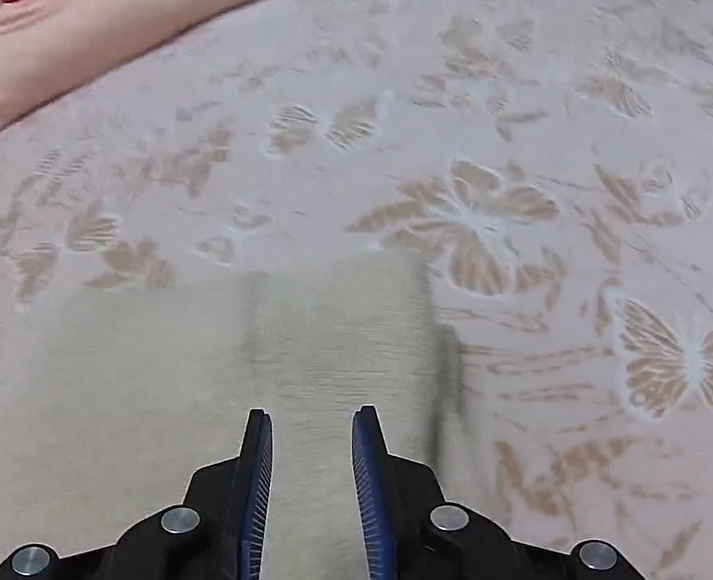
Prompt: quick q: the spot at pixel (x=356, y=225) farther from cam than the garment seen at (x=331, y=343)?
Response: Yes

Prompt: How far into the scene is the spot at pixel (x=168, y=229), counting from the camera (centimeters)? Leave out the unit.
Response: 41.1

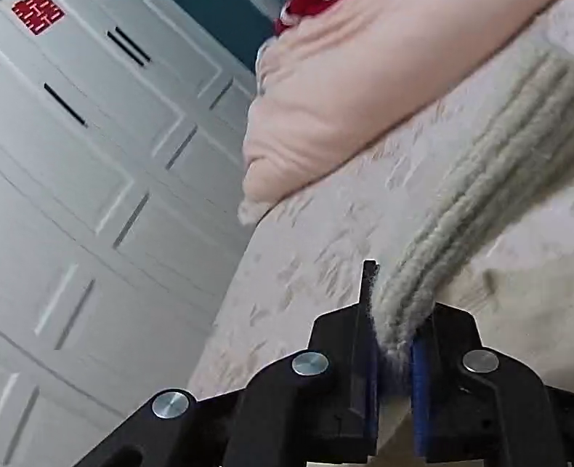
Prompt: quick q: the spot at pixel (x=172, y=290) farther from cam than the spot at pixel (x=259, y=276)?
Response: Yes

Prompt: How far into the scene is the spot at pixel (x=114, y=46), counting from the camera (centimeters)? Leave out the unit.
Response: 169.4

